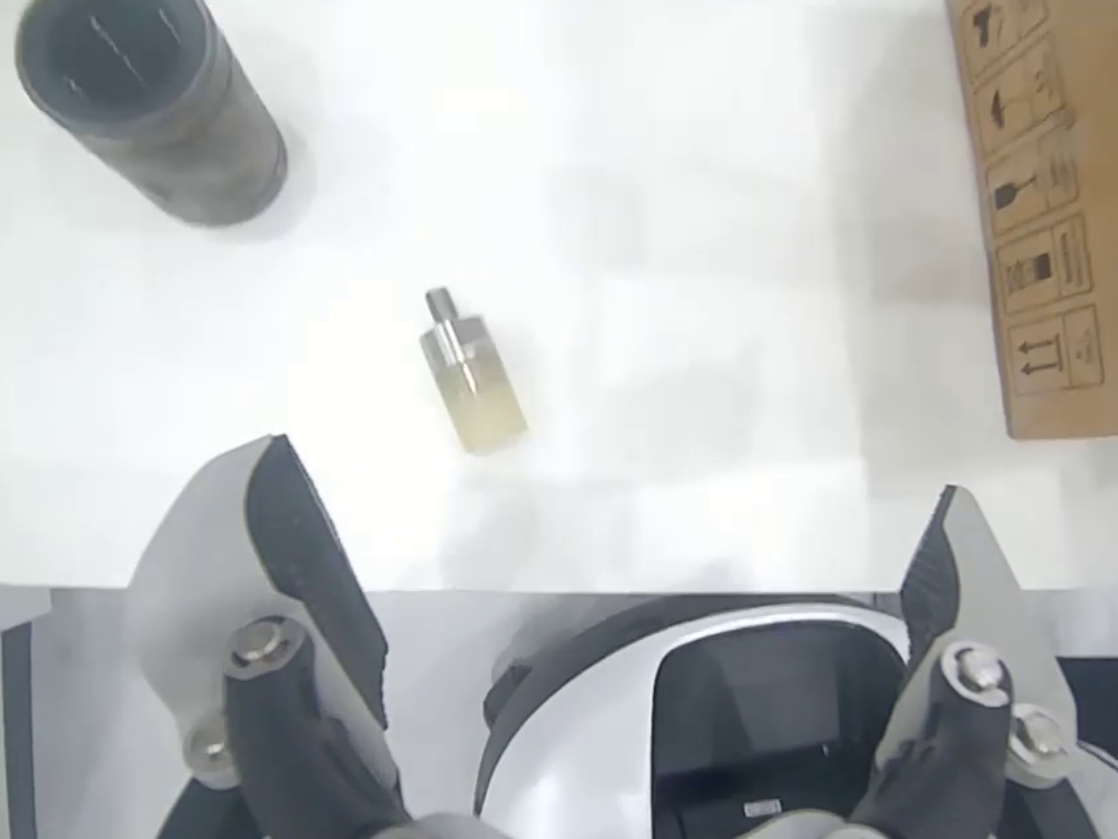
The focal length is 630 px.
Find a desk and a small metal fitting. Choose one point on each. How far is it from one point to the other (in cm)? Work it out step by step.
Desk: pixel (634, 37), depth ≈ 26.2 cm
Small metal fitting: pixel (477, 380), depth ≈ 22.9 cm
Gap across the image ≈ 16.0 cm
Depth gap = 26.2 - 22.9 = 3.3 cm
Total distance = √(gap across the image² + depth gap²) = √(16.0² + 3.3²) = 16.3 cm
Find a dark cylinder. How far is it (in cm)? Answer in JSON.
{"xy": [150, 111], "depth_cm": 15.6}
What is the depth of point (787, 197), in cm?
27.8
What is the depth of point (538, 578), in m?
0.25
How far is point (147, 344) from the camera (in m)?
0.22
